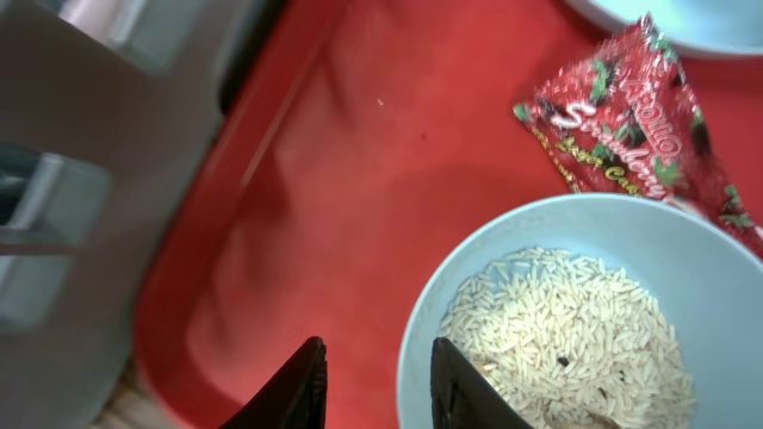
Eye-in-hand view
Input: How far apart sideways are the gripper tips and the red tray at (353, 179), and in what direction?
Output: About 0.011m to the left.
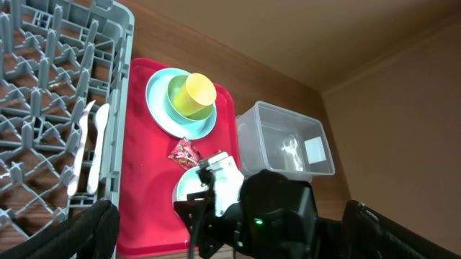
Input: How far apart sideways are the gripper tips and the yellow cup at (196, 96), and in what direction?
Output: About 0.071m to the left.
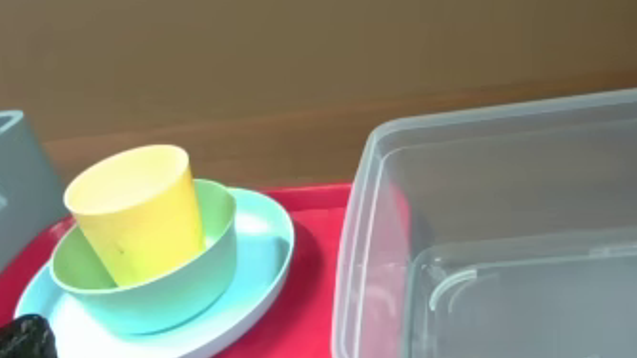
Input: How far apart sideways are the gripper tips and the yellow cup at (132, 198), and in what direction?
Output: About 0.128m to the left.
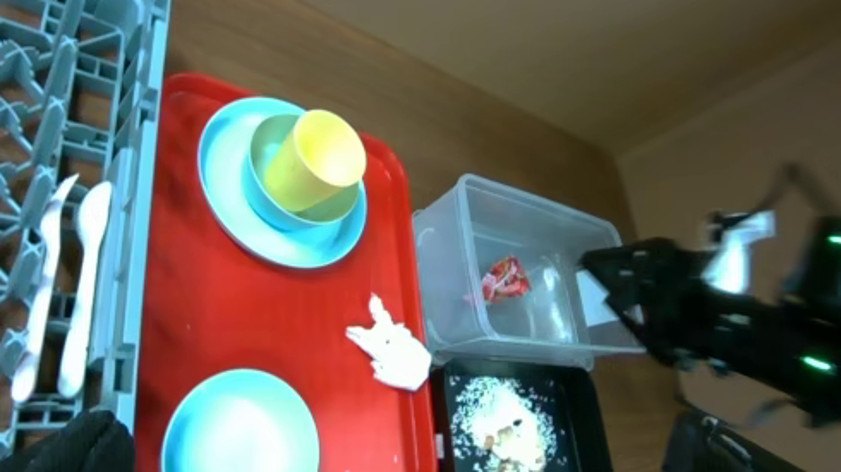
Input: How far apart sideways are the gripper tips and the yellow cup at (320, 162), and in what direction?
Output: About 0.069m to the left.
